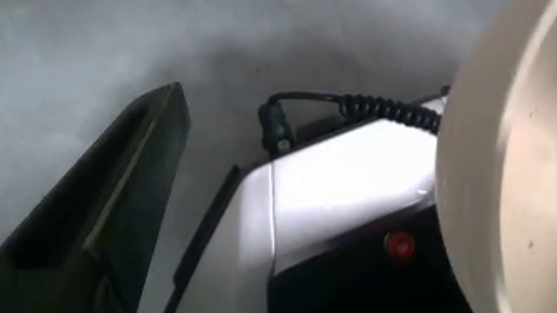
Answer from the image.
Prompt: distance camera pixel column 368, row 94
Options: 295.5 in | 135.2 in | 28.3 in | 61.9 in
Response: 28.3 in

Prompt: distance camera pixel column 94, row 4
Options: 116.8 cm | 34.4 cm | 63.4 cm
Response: 63.4 cm

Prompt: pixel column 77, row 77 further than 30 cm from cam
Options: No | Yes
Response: Yes

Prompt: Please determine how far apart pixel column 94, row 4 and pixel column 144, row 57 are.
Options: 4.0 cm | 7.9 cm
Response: 7.9 cm

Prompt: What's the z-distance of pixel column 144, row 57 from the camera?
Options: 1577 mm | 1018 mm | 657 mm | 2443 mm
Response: 657 mm

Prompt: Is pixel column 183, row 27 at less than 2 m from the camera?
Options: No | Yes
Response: Yes

